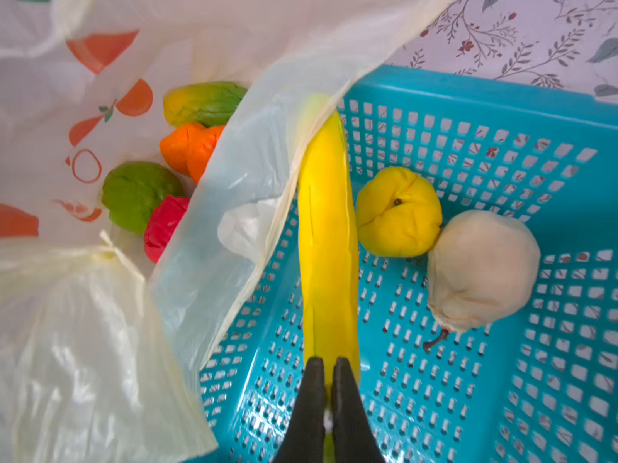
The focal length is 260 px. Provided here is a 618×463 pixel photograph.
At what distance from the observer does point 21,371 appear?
86 mm

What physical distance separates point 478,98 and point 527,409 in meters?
0.18

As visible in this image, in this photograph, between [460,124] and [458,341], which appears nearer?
[460,124]

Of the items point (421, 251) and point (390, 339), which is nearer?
point (421, 251)

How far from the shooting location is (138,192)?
272 millimetres

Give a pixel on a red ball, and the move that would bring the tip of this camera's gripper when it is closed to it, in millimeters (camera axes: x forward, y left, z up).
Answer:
(162,228), offset (150, 138, 51)

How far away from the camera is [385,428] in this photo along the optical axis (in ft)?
0.67

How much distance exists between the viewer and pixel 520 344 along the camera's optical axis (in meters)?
0.18

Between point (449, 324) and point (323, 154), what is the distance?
0.458ft

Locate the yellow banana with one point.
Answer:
[328,240]

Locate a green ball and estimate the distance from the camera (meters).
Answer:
(138,192), 0.272 meters

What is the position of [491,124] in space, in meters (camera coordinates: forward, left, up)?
(0.142, -0.107, 0.059)

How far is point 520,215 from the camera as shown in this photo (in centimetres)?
18.6

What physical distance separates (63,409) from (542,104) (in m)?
0.23

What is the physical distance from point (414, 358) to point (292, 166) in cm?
17.9

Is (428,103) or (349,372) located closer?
(349,372)

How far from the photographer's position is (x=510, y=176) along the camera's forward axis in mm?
162

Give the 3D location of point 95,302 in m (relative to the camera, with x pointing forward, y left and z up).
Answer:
(0.097, 0.074, -0.023)

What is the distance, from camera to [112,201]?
0.896 feet

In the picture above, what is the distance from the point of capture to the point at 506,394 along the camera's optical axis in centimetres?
17.5
